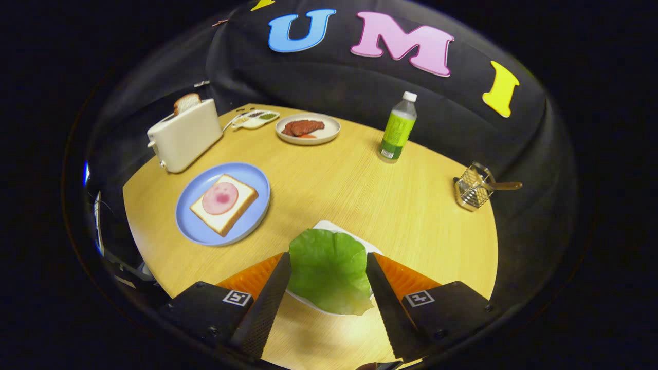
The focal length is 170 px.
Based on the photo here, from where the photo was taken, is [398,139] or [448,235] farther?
[398,139]

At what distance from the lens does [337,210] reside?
0.30m

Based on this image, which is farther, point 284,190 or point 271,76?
point 271,76

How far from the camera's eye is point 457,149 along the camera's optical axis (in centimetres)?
52.1

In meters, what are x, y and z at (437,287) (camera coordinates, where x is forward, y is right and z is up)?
(0.067, 0.059, -0.063)

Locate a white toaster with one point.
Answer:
(186,136)

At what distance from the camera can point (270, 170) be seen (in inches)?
14.38

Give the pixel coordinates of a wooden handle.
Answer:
[506, 185]

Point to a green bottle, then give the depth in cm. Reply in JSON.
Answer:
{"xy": [397, 128], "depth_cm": 34.4}

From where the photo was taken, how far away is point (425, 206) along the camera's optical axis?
32.0 centimetres

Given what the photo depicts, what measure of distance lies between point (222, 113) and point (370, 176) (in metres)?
1.09

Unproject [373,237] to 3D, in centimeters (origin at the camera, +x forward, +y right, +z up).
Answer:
(26.7, 6.8, -8.8)

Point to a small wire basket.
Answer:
[473, 190]

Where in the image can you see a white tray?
[329, 226]

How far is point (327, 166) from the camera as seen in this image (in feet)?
1.29

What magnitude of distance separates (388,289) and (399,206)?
0.839ft

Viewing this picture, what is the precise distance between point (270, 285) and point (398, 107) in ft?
1.36

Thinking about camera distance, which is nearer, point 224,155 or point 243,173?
point 243,173

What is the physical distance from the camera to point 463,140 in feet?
1.57

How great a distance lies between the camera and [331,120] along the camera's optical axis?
1.736ft

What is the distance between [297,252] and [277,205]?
0.12m

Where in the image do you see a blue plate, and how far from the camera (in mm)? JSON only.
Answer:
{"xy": [257, 198], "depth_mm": 288}

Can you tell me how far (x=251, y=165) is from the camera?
1.027ft
